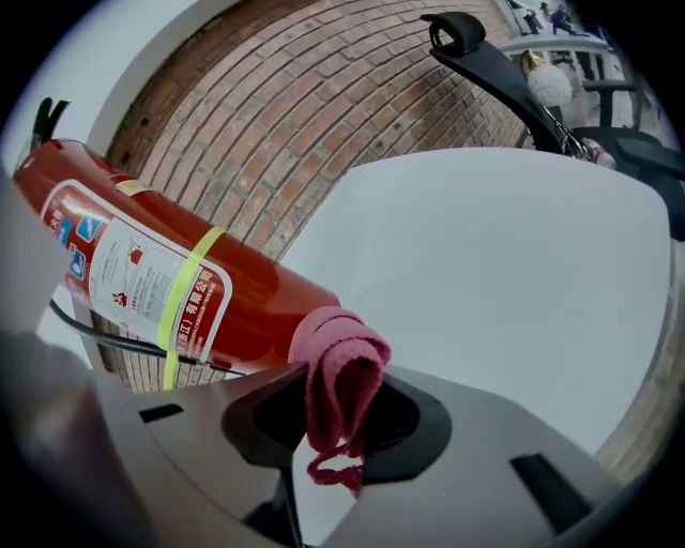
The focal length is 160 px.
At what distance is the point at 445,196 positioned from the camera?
143 millimetres

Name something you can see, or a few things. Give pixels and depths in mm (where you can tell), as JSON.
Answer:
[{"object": "extinguisher", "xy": [194, 286], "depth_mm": 96}, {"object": "cloth", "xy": [343, 373]}]

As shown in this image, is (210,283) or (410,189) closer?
(210,283)

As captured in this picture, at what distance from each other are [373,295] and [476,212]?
125 millimetres

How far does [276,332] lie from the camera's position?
12.3 cm

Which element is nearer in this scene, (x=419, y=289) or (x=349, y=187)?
(x=419, y=289)

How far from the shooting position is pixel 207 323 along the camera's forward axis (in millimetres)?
91

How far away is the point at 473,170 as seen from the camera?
12.5cm

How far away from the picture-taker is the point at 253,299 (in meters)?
0.125

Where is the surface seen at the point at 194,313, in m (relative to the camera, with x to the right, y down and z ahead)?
(-0.096, 0.023, 0.085)

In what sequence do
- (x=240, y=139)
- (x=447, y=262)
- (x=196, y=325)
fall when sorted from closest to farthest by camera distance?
1. (x=196, y=325)
2. (x=447, y=262)
3. (x=240, y=139)

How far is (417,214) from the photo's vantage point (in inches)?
6.41

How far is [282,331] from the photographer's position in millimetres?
125

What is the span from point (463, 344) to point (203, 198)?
23.29 inches

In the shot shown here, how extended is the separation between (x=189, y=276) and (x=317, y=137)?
0.488 m

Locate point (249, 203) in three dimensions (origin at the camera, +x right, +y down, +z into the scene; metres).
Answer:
(-0.255, -0.214, 0.403)

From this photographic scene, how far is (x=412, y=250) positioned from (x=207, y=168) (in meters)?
0.535

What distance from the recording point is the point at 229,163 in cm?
33.2
